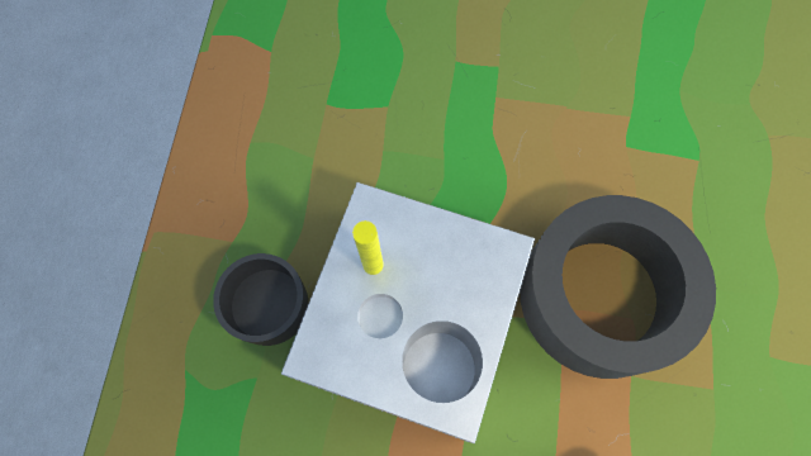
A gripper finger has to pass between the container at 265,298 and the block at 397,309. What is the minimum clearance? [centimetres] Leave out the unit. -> 1.0
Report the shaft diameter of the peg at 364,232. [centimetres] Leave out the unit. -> 1.2
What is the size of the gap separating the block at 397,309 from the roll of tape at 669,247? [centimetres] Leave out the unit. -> 0.4
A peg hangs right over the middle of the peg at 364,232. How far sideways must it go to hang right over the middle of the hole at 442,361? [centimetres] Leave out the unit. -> 7.1
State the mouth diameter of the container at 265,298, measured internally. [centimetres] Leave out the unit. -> 5.0
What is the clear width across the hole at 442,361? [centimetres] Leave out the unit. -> 4.7
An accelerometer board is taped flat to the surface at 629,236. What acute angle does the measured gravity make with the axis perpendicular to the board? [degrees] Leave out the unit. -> 90
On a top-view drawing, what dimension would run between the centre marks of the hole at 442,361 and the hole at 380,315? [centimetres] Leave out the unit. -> 4.5
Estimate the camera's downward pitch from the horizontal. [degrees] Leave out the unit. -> 72
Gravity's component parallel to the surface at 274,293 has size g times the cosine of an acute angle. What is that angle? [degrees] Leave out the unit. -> 90
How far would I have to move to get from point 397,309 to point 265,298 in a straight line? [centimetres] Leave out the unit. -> 10.2
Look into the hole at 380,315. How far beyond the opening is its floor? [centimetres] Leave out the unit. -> 0.9
